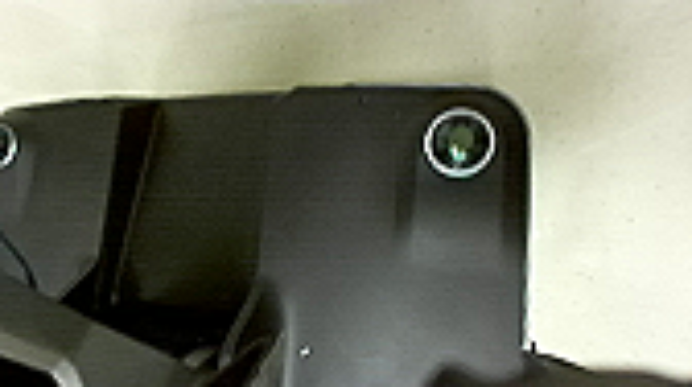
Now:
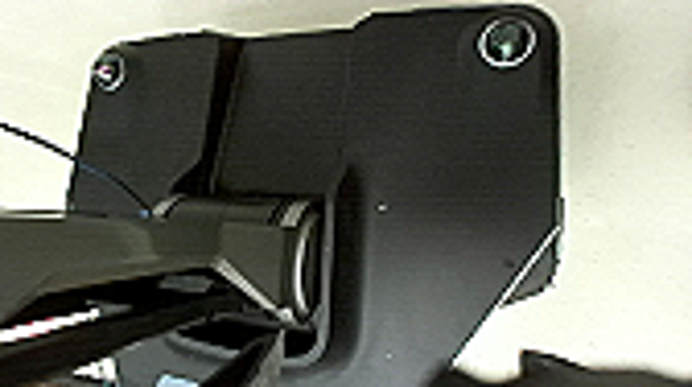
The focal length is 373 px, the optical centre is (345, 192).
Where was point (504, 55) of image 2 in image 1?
[456, 160]
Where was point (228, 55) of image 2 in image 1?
[135, 125]
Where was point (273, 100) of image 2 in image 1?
[189, 183]
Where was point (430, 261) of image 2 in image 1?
out of view
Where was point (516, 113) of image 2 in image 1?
[473, 235]
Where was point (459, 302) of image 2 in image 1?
out of view
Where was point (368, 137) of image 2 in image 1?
[288, 256]
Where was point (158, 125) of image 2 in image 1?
[52, 214]
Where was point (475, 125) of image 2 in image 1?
[421, 248]
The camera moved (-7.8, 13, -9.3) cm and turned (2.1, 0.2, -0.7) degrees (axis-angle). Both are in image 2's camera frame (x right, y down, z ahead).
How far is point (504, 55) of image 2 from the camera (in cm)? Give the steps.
Same point in image 1: (456, 160)
Lens distortion: small
With the camera's turn undone = (456, 160) rotated by (-2.1, -0.2, 0.7) degrees = (455, 175)
Shift in y = 175 − 55 = 120 px
Pixels from centre = 175 − 192 = -17 px
Depth = (focal length × move down − pixels from centre × move ahead) ÷ shift = (373 × 13 − (-17) × (-9.3)) ÷ 120 = (4849 − 158.1) ÷ 120 = 4690.9 ÷ 120 = 39.1 cm
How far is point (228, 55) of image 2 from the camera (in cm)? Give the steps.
Same point in image 1: (135, 125)
Lens distortion: small
With the camera's turn undone = (135, 125) rotated by (-2.1, -0.2, 0.7) degrees = (135, 136)
Shift in x = 135 − 228 = -93 px
Pixels from centre = 135 − 345 = -210 px
Depth = (focal length × move right − pixels from centre × move ahead) ÷ shift = (373 × (-7.8) − (-210) × (-9.3)) ÷ (-93) = (-2909.4 − 1953) ÷ (-93) = -4862.4 ÷ (-93) = 52.3 cm
